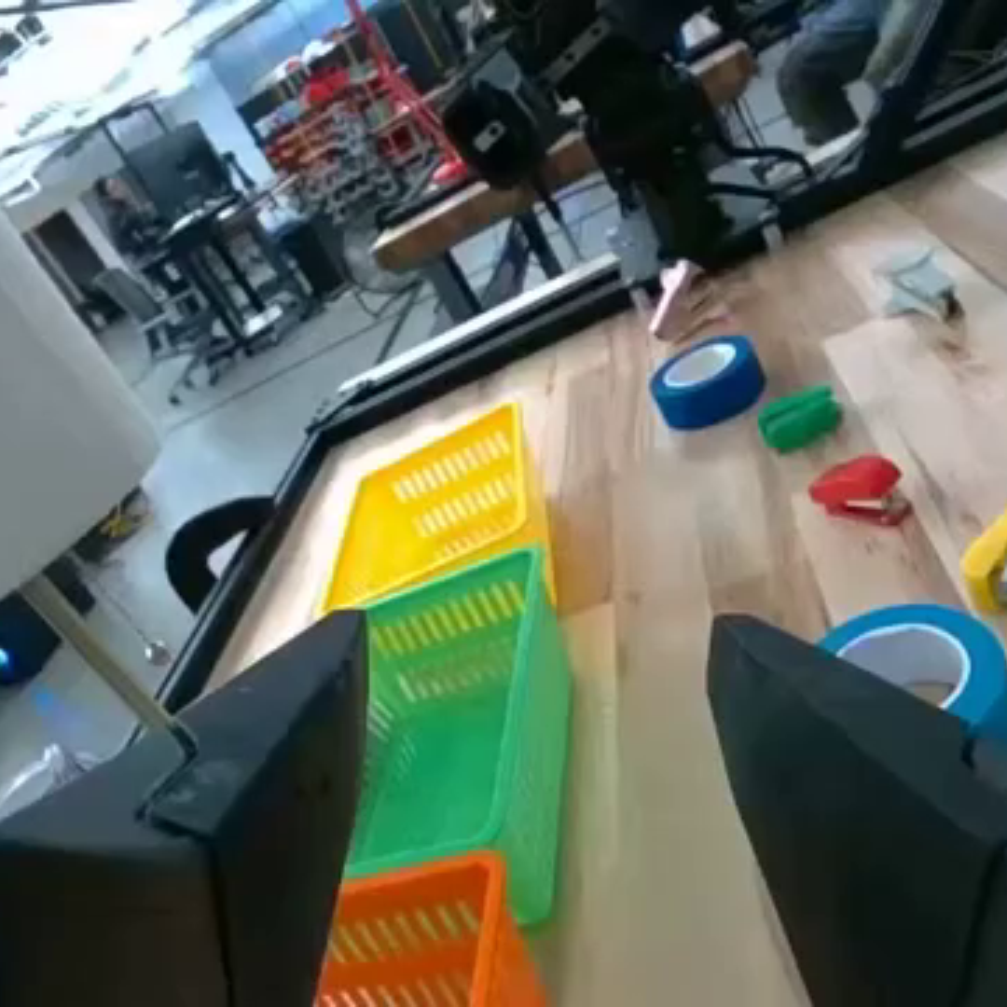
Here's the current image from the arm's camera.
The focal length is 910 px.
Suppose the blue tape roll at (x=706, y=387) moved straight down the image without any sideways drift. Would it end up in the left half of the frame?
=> No.
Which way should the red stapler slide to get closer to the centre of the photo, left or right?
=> Left.
